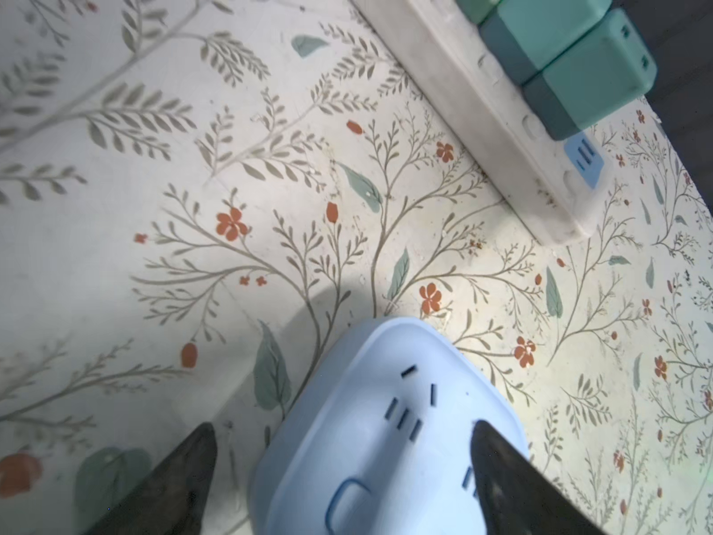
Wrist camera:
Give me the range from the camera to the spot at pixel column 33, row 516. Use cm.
8.3
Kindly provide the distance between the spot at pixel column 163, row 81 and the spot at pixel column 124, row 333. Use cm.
9.8
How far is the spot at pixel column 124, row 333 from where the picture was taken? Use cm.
10.1
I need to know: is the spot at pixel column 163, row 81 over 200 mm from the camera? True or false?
false
